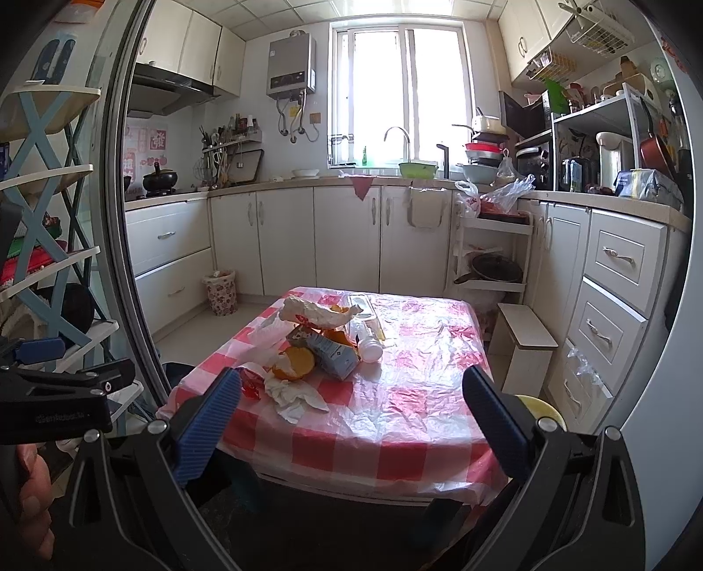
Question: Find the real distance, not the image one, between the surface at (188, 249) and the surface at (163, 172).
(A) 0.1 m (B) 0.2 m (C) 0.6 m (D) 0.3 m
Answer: C

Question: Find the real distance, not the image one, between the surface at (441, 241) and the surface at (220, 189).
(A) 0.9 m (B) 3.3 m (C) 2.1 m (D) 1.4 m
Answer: D

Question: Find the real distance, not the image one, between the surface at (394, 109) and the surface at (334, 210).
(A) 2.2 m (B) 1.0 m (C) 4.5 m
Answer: B

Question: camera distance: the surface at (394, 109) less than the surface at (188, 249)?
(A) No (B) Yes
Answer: A

